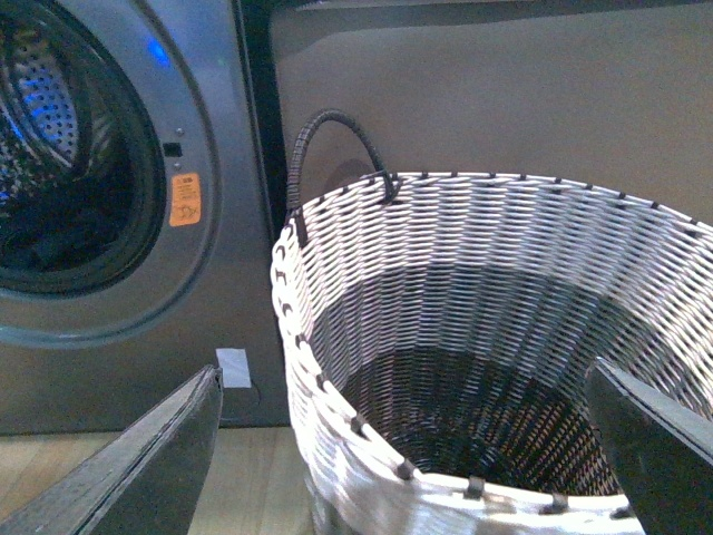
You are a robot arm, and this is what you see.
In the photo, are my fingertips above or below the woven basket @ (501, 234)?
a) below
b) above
a
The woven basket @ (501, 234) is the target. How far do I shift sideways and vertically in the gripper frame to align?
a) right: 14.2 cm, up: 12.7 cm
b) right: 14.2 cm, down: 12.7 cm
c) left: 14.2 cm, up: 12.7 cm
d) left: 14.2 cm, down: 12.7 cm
b
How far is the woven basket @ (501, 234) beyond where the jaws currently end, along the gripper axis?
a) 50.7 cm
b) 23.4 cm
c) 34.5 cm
c
